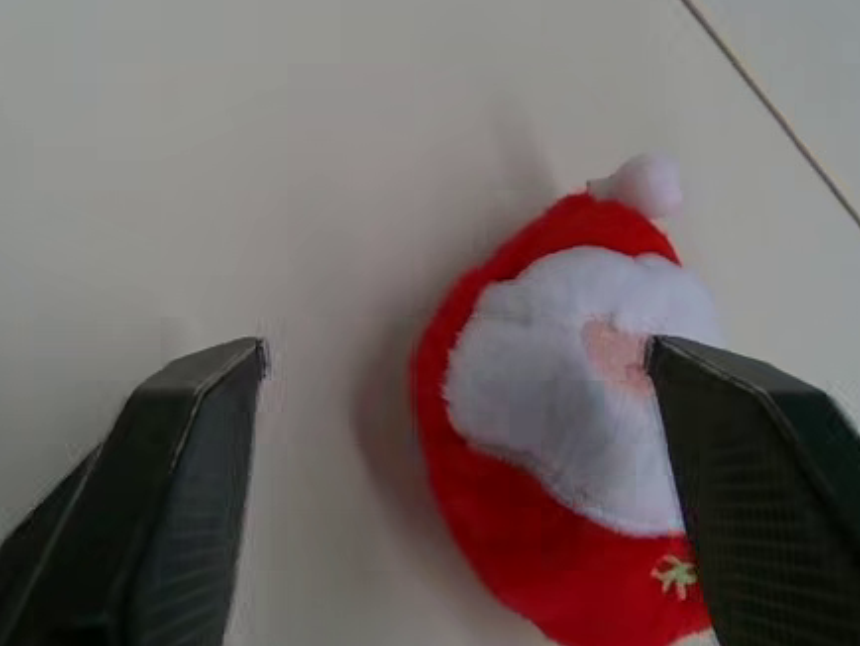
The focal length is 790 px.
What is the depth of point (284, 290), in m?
0.132
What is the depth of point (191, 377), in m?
0.079
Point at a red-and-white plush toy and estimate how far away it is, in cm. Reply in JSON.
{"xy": [561, 425], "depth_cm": 11.5}
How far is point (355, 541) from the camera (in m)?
0.123
